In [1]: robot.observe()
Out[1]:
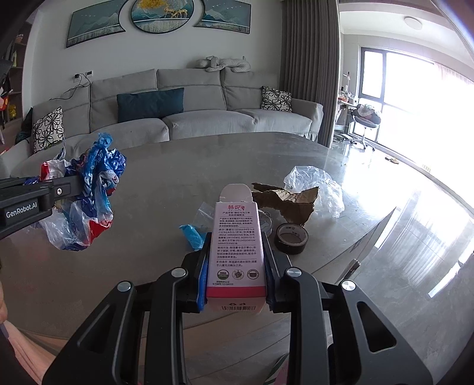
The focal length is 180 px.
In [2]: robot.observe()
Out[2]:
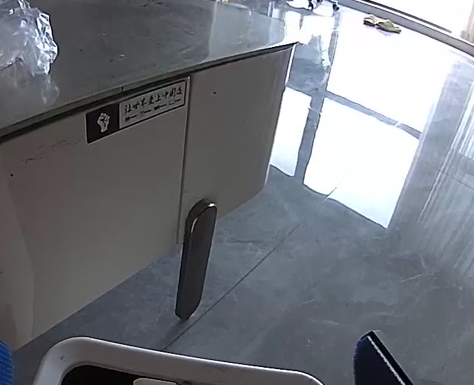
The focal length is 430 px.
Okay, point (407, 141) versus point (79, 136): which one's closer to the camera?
point (79, 136)
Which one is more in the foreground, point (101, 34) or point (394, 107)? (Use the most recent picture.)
point (101, 34)
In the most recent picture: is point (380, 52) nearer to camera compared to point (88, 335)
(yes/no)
no
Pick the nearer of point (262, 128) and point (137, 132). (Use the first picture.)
point (137, 132)
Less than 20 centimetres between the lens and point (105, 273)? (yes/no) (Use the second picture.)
no
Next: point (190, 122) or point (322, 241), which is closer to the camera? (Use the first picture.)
point (322, 241)
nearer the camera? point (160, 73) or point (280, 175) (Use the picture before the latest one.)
point (280, 175)
